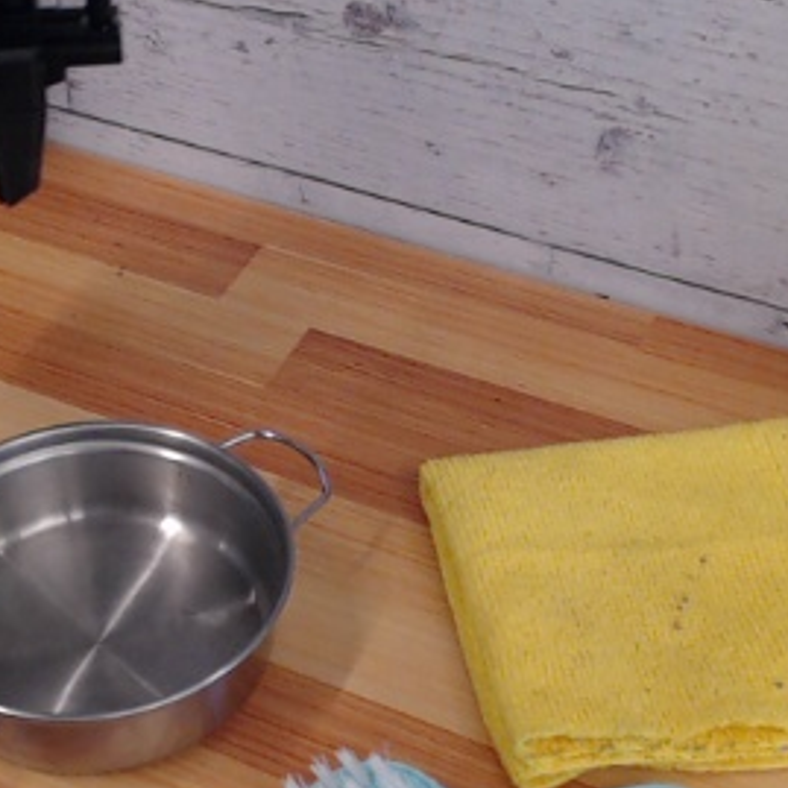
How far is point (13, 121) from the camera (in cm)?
43.1
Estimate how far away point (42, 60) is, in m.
0.417
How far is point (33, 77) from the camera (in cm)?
42.0
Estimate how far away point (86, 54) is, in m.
0.428
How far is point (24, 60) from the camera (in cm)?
41.6
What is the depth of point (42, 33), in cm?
41.8
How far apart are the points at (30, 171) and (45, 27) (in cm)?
4.0
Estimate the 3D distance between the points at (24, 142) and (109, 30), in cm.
3.5
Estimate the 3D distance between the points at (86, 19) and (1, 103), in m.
0.029
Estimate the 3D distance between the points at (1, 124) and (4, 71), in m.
0.017
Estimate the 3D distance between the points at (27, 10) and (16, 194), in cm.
5.3
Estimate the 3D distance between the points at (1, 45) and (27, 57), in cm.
1.0
